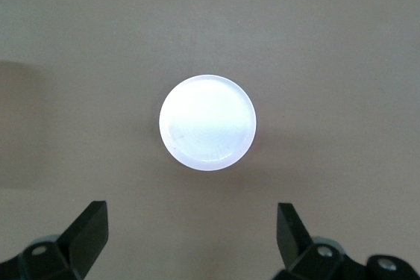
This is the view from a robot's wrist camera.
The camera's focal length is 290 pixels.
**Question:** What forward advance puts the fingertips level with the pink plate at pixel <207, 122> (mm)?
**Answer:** Roughly 405 millimeters.

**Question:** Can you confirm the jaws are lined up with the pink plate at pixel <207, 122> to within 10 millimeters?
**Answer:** no

